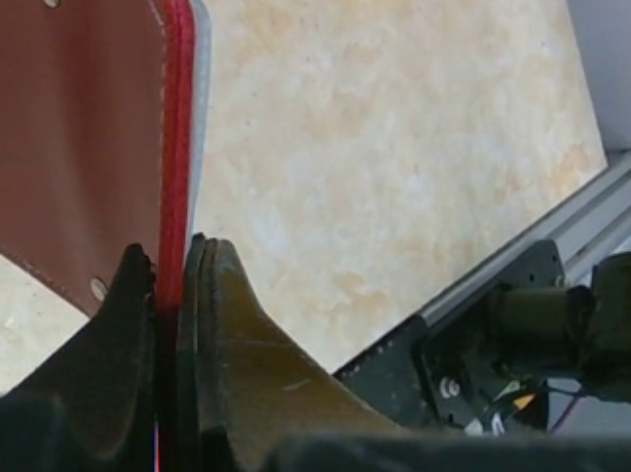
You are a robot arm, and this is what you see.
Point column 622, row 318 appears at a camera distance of 21.4in.
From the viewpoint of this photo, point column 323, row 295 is 20.2in away.
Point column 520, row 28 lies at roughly 27.9in from the camera.
